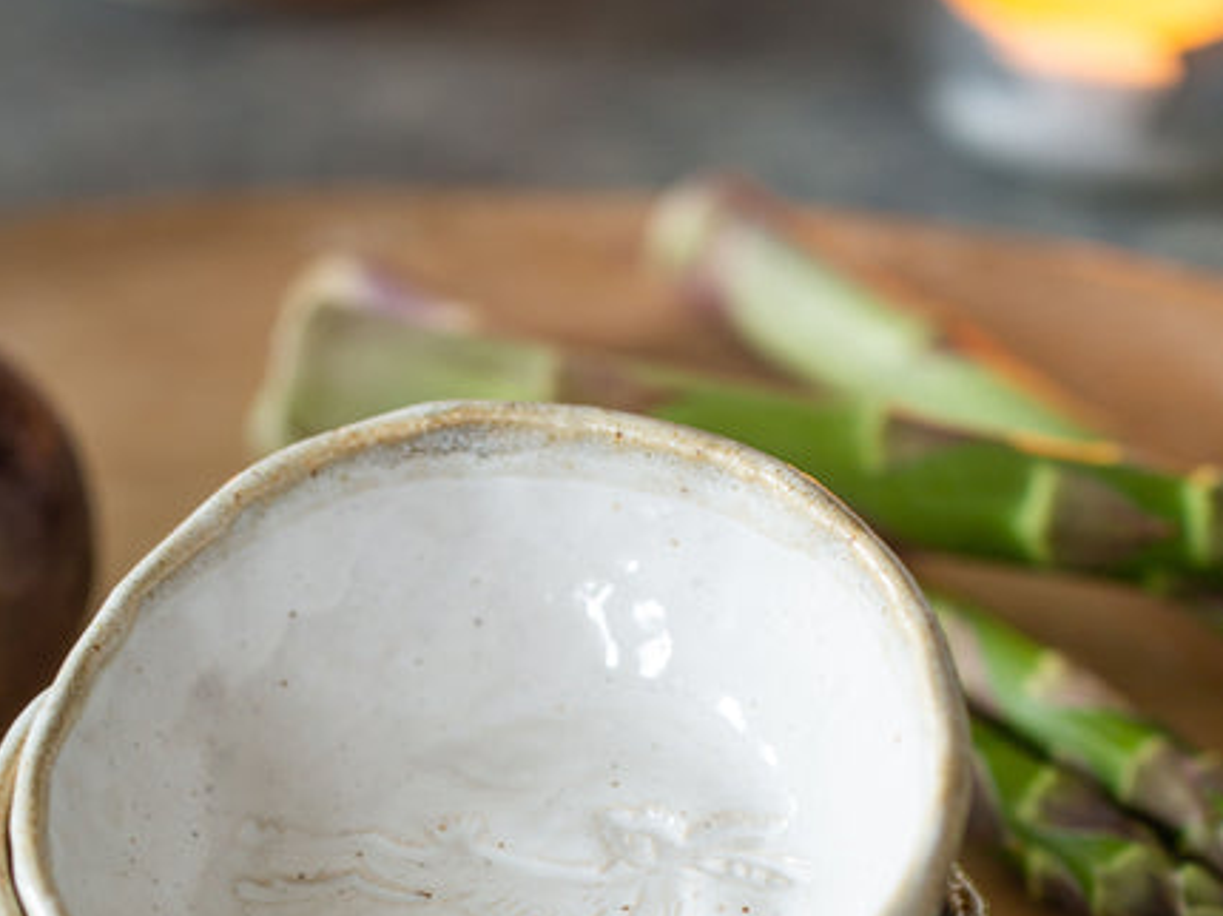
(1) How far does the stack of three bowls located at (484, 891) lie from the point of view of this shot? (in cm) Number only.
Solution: 27.4
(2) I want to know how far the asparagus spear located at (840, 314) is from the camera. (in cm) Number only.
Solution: 37.9
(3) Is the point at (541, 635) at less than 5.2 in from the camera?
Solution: No
